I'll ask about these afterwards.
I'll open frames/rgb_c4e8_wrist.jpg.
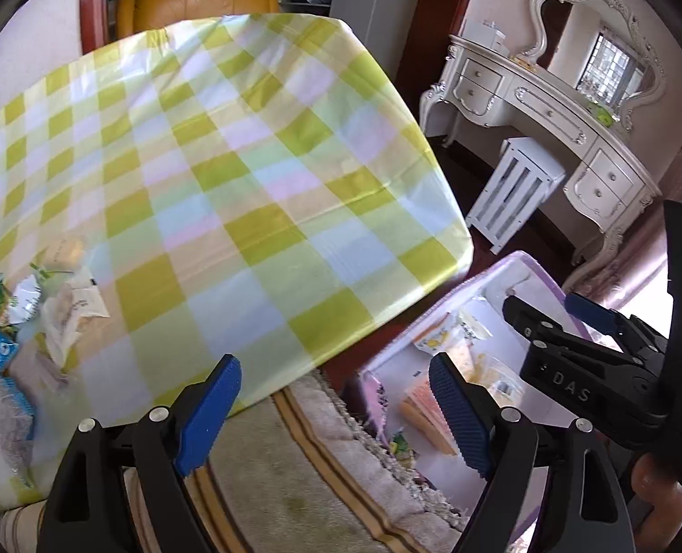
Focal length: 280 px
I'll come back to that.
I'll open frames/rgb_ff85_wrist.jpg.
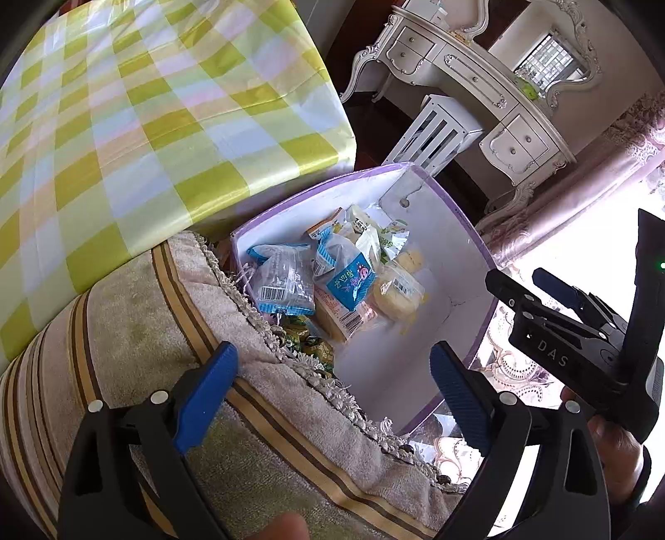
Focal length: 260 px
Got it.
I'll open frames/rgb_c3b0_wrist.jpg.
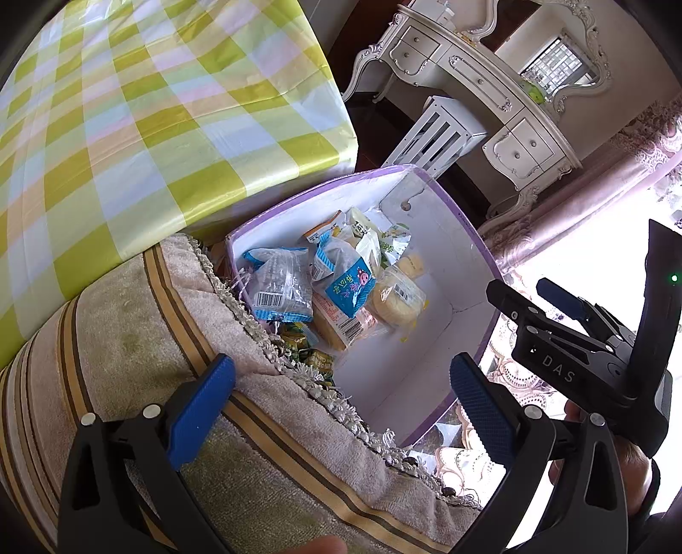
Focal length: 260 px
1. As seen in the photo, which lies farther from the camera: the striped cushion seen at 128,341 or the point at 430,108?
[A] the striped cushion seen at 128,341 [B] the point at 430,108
[B] the point at 430,108
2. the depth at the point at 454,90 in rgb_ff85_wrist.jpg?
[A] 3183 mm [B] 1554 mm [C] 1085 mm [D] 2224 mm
[C] 1085 mm
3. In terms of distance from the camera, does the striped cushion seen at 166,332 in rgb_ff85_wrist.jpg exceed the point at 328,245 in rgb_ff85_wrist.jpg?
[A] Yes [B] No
[B] No
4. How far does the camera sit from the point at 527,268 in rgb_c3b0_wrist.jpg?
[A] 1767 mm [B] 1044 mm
[B] 1044 mm
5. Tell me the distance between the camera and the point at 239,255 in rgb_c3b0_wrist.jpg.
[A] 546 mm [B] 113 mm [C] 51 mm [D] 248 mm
[D] 248 mm
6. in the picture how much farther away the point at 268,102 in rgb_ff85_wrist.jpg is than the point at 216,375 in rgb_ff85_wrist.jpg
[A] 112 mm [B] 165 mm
[B] 165 mm
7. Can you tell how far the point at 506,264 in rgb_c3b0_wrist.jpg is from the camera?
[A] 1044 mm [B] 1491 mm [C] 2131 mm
[A] 1044 mm
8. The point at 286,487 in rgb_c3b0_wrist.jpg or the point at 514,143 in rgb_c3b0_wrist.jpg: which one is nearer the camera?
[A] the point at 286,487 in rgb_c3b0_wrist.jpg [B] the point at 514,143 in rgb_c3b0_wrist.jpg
[A] the point at 286,487 in rgb_c3b0_wrist.jpg
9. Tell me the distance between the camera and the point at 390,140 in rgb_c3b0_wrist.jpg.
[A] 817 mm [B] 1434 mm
[B] 1434 mm
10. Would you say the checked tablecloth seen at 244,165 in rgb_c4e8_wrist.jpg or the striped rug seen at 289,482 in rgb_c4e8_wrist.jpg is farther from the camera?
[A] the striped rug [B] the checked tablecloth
[B] the checked tablecloth
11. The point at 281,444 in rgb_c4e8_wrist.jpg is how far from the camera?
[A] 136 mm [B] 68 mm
[A] 136 mm
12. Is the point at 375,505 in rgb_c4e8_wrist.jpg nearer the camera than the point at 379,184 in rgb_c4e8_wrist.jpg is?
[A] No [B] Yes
[B] Yes
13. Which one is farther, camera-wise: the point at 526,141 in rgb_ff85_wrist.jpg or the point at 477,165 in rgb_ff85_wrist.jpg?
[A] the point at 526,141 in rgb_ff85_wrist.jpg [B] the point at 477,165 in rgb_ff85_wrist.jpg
[B] the point at 477,165 in rgb_ff85_wrist.jpg
